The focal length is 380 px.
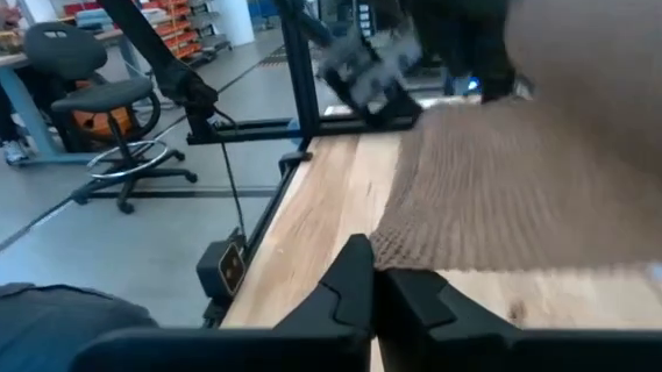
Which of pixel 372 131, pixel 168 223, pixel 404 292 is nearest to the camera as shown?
pixel 404 292

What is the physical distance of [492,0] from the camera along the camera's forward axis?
0.18 m

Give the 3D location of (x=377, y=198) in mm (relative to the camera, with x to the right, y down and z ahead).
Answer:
(66, 17, 539)

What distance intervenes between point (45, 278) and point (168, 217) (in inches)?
21.36

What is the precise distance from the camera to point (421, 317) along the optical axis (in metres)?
0.06

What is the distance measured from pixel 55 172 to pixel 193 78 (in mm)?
2424

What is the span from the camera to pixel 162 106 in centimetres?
334.6

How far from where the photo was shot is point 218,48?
5.25m

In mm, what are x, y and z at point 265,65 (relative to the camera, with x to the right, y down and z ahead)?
(-788, -1458, 4592)

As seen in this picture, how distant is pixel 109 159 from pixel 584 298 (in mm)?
2502

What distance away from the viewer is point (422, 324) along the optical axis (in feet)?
0.20

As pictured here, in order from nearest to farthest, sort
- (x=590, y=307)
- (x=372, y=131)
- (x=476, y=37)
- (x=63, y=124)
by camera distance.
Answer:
(x=476, y=37) → (x=590, y=307) → (x=372, y=131) → (x=63, y=124)

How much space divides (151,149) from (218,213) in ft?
2.69

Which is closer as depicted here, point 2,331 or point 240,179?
point 2,331

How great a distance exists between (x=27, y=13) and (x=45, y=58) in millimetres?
1268

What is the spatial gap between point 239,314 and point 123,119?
8.475ft

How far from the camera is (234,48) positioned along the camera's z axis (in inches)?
215.18

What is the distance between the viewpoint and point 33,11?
2.79m

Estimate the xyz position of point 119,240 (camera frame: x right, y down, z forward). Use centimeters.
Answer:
(-99.1, 25.3, 176.6)

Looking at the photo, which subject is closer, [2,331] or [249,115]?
[2,331]

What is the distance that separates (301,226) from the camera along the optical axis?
503 millimetres

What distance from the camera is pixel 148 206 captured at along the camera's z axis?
2.01 meters

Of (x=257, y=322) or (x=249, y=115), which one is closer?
(x=257, y=322)
